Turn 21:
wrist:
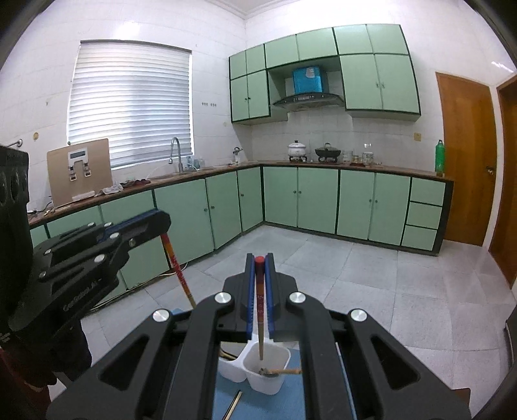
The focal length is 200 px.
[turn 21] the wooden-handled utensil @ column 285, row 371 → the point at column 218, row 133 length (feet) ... 8
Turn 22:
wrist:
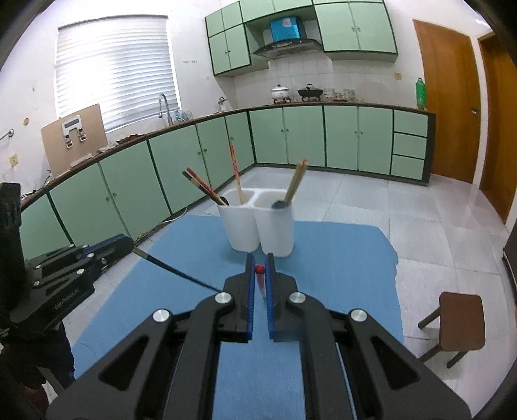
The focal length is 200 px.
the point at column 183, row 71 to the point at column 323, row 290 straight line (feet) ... 9
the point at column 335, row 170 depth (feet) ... 7
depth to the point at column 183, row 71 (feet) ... 6
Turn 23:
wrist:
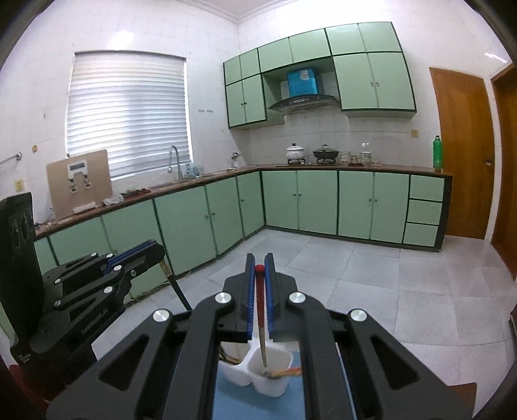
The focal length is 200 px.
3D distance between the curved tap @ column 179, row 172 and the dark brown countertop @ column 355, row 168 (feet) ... 6
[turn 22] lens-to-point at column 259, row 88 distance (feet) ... 8
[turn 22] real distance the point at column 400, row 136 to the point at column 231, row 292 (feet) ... 7
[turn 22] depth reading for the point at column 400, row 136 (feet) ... 5
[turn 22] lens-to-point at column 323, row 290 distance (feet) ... 1
